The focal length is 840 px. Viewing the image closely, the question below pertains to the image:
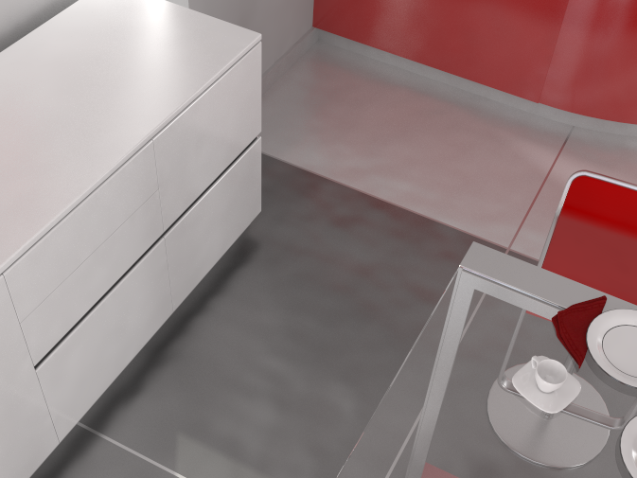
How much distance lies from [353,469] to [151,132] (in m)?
1.24

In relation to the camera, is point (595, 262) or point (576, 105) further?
point (576, 105)

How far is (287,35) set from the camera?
13.4 ft

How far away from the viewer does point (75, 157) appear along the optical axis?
2284mm

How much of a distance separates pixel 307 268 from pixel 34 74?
122 cm

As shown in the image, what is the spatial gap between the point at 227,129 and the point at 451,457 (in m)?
1.56

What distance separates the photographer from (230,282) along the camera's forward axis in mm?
3169

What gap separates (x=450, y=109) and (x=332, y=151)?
0.67m

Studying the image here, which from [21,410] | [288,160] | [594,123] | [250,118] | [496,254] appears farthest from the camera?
[594,123]

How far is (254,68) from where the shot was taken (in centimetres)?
281

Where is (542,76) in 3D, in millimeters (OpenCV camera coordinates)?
(1024, -741, 3845)

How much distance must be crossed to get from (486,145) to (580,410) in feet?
7.70

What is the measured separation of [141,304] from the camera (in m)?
2.70

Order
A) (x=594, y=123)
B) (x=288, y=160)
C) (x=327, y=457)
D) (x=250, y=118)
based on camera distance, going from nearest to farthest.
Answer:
1. (x=327, y=457)
2. (x=250, y=118)
3. (x=288, y=160)
4. (x=594, y=123)

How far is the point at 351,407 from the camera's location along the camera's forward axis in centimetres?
280

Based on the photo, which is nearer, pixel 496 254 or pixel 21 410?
pixel 496 254

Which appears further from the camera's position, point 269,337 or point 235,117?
point 269,337

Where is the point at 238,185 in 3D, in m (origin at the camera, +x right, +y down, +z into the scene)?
(-0.29, -0.19, 3.04)

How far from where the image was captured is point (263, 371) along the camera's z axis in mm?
2888

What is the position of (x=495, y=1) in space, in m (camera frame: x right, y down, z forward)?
(0.78, -1.04, 3.73)

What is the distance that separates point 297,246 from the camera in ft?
10.9

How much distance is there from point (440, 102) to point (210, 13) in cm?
125

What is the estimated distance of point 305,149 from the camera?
3754 millimetres
